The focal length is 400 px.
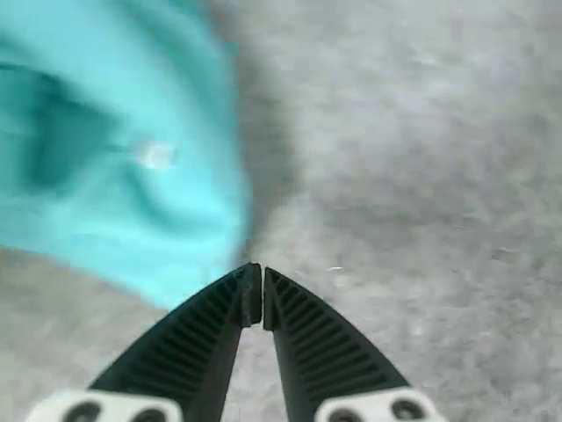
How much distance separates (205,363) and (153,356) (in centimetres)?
1.2

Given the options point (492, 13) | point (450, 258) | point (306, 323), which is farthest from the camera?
point (450, 258)

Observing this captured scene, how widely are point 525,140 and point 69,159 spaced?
0.174m

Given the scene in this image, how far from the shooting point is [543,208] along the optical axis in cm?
16.1

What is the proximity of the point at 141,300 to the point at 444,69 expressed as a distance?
0.156m

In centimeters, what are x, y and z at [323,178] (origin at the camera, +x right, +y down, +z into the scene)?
(1.9, -1.1, 15.8)

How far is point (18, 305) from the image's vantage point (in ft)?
0.599

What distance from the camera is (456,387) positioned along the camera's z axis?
0.201 meters

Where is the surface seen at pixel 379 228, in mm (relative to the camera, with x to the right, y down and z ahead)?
(43, 9, 166)

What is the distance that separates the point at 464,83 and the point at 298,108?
0.195ft

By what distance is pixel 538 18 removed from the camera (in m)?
0.134

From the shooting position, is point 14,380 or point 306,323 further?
point 14,380

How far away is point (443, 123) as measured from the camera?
14.8 centimetres

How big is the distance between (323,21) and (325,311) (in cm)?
9.5

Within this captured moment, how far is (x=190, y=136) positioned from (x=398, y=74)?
79 millimetres

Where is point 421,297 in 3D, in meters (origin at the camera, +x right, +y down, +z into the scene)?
(0.065, 0.041, 0.179)

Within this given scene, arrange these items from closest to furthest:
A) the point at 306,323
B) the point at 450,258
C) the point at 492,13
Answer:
the point at 306,323, the point at 492,13, the point at 450,258

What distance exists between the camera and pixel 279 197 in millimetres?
161

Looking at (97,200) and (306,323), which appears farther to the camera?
(97,200)

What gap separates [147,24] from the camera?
0.136 meters

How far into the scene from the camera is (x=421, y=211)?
162 mm

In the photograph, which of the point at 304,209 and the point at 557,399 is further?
the point at 557,399

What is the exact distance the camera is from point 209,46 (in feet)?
0.458
